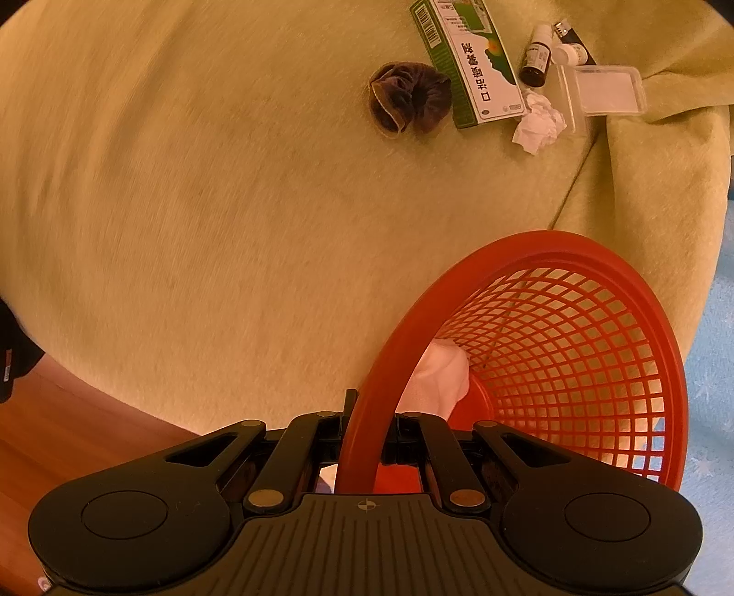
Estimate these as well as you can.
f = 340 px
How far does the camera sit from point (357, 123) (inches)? about 10.1 in
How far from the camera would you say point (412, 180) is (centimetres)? about 28.2 cm
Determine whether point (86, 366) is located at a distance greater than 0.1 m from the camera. yep
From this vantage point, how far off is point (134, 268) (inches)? about 9.2 in
